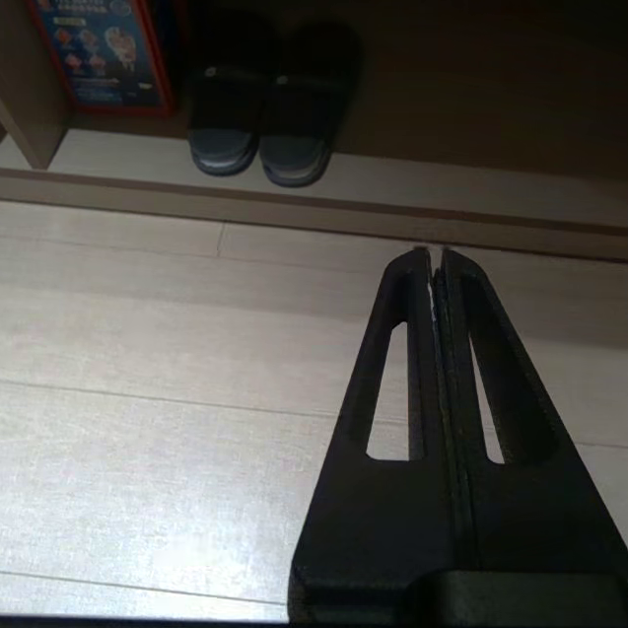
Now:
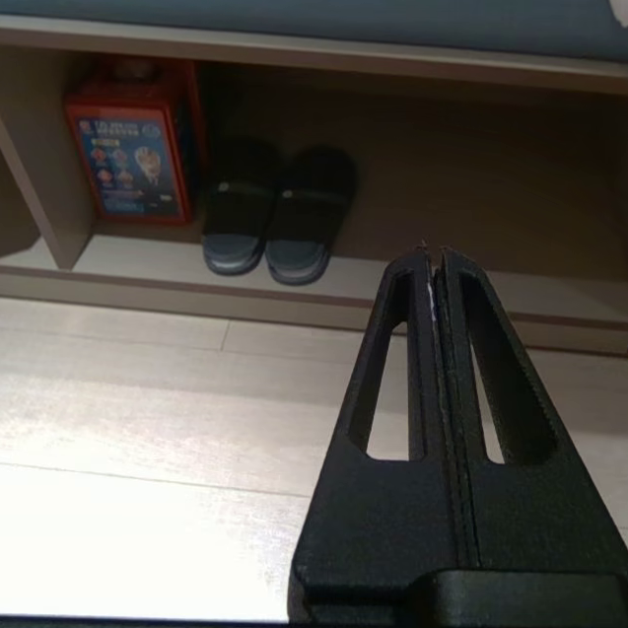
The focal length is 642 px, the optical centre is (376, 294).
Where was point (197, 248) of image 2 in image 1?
[183, 145]
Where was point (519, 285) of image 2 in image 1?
[541, 188]
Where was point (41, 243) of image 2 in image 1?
[9, 139]
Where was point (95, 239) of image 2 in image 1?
[70, 133]
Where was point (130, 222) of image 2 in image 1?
[107, 113]
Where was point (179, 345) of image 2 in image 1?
[171, 252]
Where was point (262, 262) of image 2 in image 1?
[256, 161]
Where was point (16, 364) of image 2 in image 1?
out of view
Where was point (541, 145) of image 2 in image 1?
[572, 18]
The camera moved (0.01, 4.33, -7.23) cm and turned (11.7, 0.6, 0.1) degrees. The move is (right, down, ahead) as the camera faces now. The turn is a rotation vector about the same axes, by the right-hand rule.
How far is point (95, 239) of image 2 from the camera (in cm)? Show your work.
Same point in image 1: (70, 133)
Lens distortion: small
Corrected for the turn = (70, 133) rotated by (-11.7, -0.6, -0.1) degrees = (71, 267)
Shift in y = 267 - 239 = 28 px
Pixels from centre = 267 - 294 = -27 px
Depth = (focal length · move down - pixels from centre · move ahead) / shift = (642 · 4.33 - (-27) · (-7.23)) / 28 = (2779.86 - 195.21) / 28 = 2584.65 / 28 = 92.3 cm
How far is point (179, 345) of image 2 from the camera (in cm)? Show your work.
Same point in image 1: (171, 252)
Lens distortion: small
Corrected for the turn = (171, 252) rotated by (-11.7, -0.6, -0.1) degrees = (162, 384)
Shift in y = 384 - 345 = 39 px
Pixels from centre = 384 - 294 = 90 px
Depth = (focal length · move down - pixels from centre · move ahead) / shift = (642 · 4.33 - 90 · (-7.23)) / 39 = (2779.86 - (-650.7)) / 39 = 3430.56 / 39 = 88.0 cm
